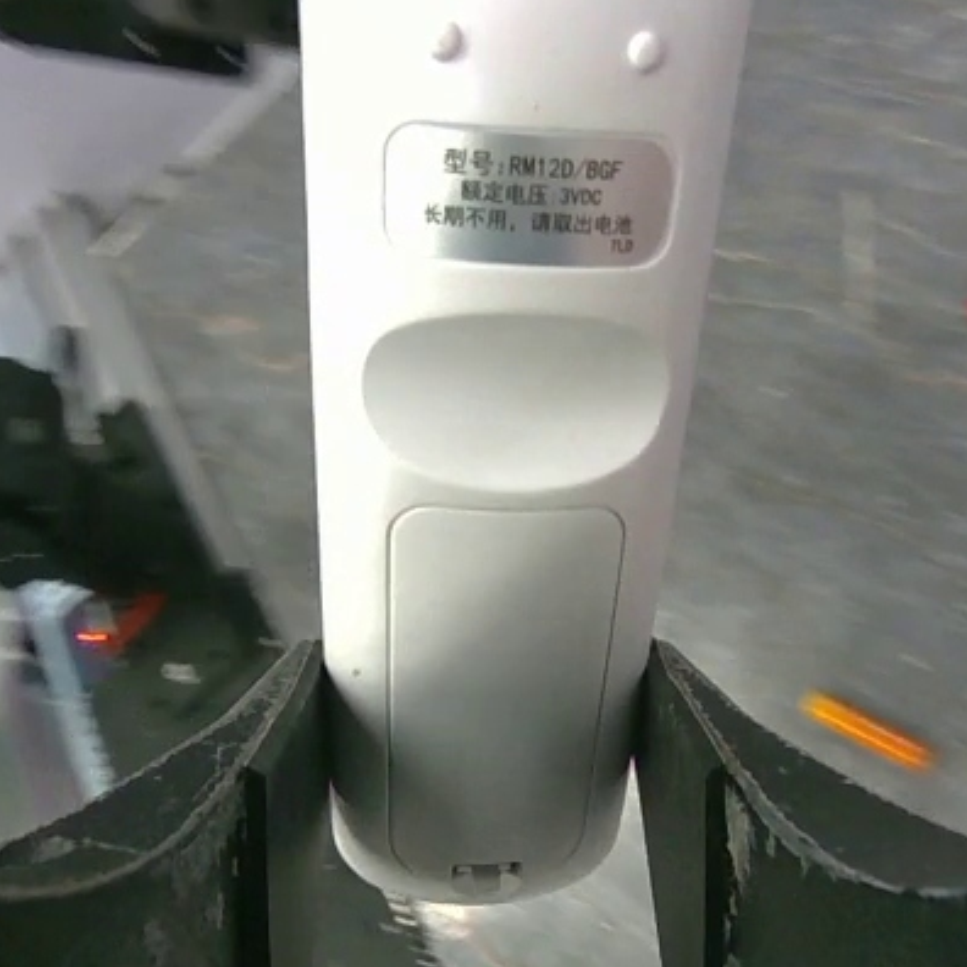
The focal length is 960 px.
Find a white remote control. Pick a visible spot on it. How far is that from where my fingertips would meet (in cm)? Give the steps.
Where the fingertips would meet: pixel (484, 660), depth ≈ 14.9 cm
White remote control: pixel (516, 115), depth ≈ 8.9 cm
Forward = object depth - fingertip depth = 8.9 - 14.9 = -6.0 cm
Right of the fingertips ≈ 0.4 cm
Down from the fingertips ≈ -5.8 cm
Total distance = √(forward² + right² + down²) = √((-6.0)² + 0.4² + (-5.8)²) = 8.4 cm
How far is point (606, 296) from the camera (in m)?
0.097
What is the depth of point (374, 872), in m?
0.139
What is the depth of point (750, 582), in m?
0.379
